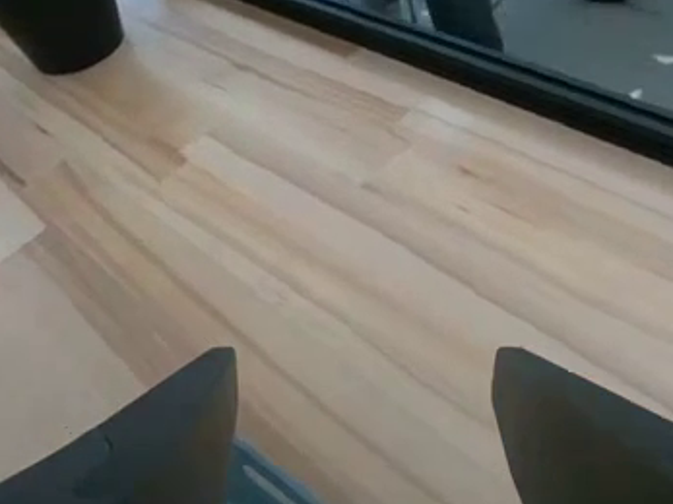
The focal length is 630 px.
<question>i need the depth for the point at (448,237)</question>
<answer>34.2 centimeters.</answer>
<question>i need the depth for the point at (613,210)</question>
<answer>33.8 centimeters.</answer>
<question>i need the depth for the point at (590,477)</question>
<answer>7.7 centimeters.</answer>
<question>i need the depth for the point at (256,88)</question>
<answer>45.9 centimeters.</answer>
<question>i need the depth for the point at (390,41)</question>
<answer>44.9 centimeters.</answer>
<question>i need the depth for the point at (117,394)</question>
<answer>30.9 centimeters.</answer>
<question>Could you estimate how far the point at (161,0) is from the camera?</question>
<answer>57.2 centimeters.</answer>
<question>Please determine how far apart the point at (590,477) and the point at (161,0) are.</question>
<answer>58.9 centimeters.</answer>
